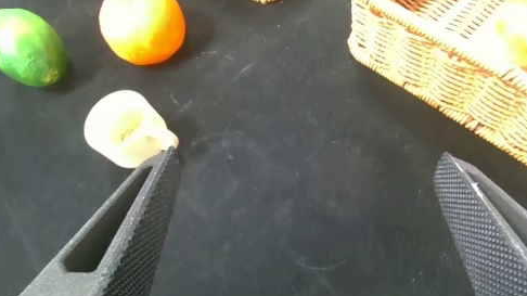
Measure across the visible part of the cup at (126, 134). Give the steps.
True size ≈ 5.4 cm
Edge pixels: (103, 156), (154, 108)
Size in the image = √((154 − 103)² + (156 − 108)²) = 70 px
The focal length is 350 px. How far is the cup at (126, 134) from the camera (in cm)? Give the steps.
Depth = focal length × true size ÷ size in the image = 350 × 5.4 ÷ 70 = 27.0 cm
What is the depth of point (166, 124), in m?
0.311
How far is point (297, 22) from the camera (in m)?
0.324
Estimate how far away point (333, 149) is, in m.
0.271
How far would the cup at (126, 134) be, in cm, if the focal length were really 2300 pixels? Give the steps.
Depth = focal length × true size ÷ size in the image = 2300 × 5.4 ÷ 70 = 177.4 cm
